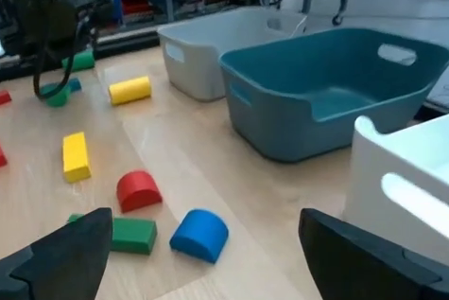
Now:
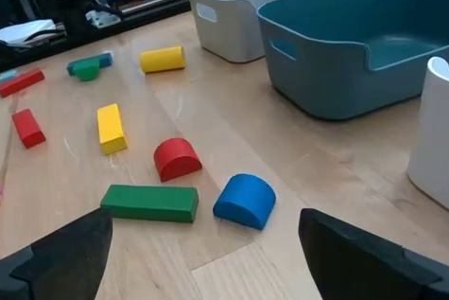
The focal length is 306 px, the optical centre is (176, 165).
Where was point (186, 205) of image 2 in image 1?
[144, 237]
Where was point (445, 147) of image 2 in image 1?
[370, 193]
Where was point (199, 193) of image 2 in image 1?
[158, 226]
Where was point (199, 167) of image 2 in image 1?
[160, 201]
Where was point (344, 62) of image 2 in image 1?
[292, 113]
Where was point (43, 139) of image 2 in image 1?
[4, 163]
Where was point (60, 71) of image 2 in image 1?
[29, 94]
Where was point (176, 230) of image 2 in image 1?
[133, 262]
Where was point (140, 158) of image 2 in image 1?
[103, 188]
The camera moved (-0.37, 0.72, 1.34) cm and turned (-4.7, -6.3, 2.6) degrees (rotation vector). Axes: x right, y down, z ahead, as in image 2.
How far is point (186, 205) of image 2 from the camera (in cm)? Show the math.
Same point in image 1: (144, 237)
Lens distortion: small
With the camera's turn undone = (144, 237) rotated by (4.7, 6.3, -2.6) degrees = (181, 211)
Parallax in y = 211 - 205 = 6 px, too small to triangulate
Depth by eye ~ 22.0 cm
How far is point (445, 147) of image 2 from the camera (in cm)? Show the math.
Same point in image 1: (370, 193)
Lens distortion: small
With the camera's turn undone = (370, 193) rotated by (4.7, 6.3, -2.6) degrees = (421, 159)
Parallax in x = 421 - 445 = -24 px
Pixels from centre = 421 - 176 = 245 px
Depth = (focal length * move right - pixels from centre * move ahead) / parallax = (306 * (-0.37) - 245 * 1.34) / (-24) = (-113.22 - 328.3) / (-24) = -441.52 / (-24) = 18.4 cm
